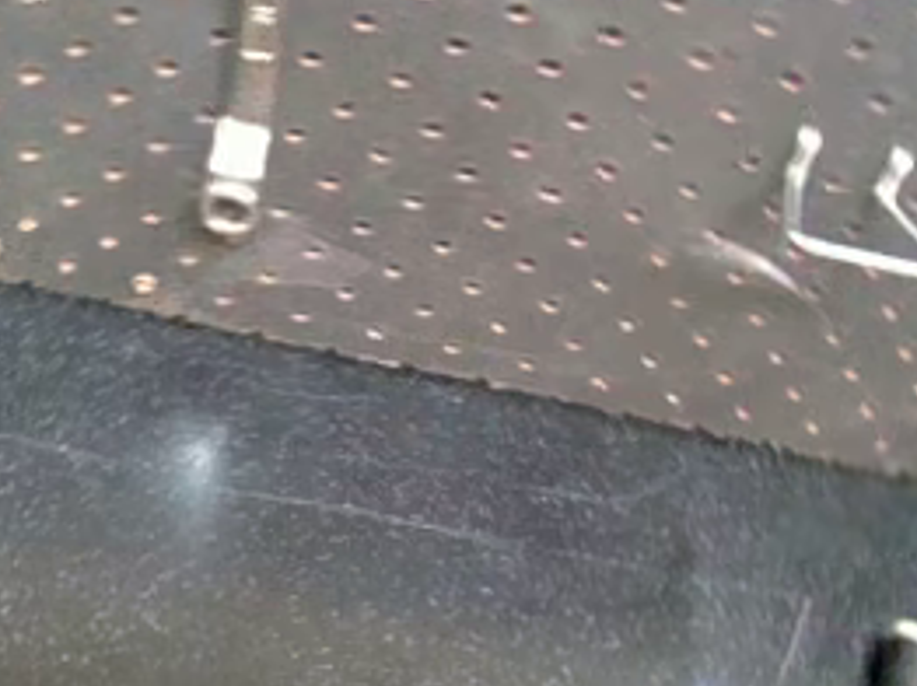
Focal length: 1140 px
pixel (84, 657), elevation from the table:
0 millimetres
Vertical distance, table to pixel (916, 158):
119 millimetres
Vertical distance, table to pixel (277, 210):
53 millimetres
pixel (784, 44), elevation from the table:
142 millimetres
